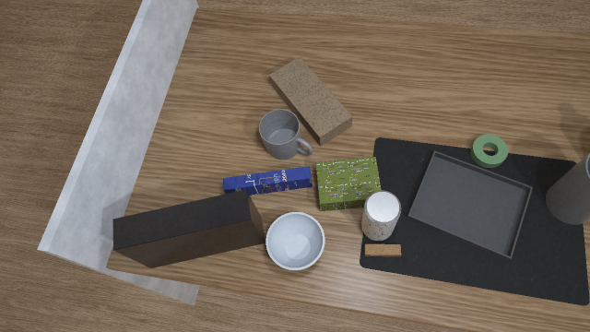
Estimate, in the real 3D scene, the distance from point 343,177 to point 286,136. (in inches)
7.2
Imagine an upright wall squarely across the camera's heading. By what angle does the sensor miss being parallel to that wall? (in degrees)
65
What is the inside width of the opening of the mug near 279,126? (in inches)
3.3
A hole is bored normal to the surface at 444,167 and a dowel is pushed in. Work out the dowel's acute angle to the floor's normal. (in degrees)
0
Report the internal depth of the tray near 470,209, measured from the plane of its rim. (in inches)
0.6
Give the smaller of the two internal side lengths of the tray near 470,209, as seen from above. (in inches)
6.1
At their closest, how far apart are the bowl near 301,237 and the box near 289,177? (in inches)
2.8
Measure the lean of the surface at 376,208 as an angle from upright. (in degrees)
90
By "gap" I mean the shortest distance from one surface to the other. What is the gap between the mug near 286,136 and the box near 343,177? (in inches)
1.1
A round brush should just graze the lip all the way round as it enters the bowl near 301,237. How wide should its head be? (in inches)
4.2
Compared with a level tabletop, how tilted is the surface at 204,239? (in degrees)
90
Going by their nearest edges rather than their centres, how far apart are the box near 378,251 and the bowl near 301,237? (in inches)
3.3
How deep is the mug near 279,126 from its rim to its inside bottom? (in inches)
3.0
